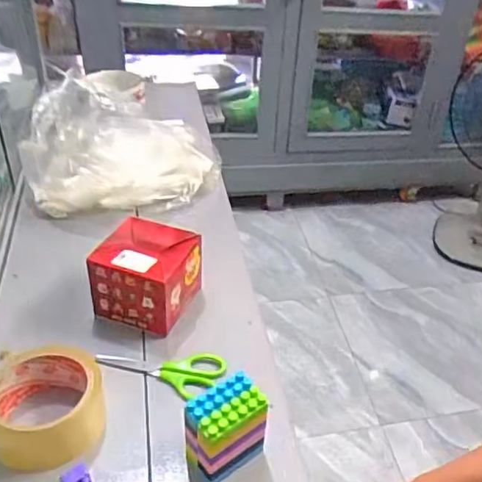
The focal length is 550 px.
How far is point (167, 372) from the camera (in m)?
0.545
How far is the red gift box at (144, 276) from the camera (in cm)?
60.8
